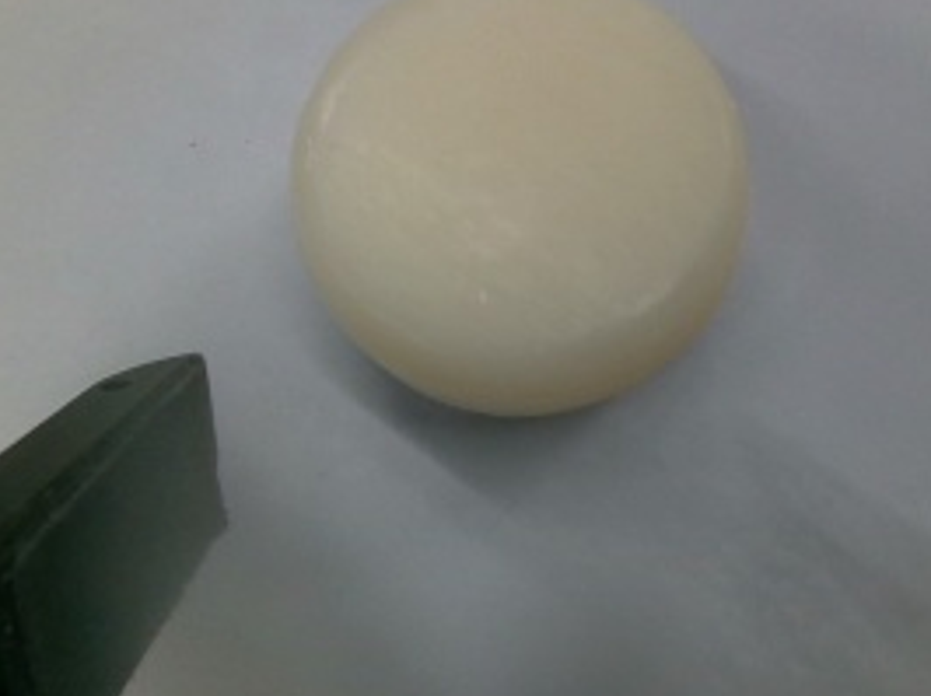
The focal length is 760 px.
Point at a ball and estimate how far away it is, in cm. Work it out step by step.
Position in the image: (523, 183)
Edge pixels: (292, 192), (747, 192)
Apparent span = 747 - 292 = 455 px
Physical span: about 6.3 cm
Depth = focal length * physical span / apparent span = 760 * 6.3 / 455 = 10.5 cm
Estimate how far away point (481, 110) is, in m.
0.103
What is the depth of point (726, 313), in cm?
13.3
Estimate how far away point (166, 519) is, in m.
0.080
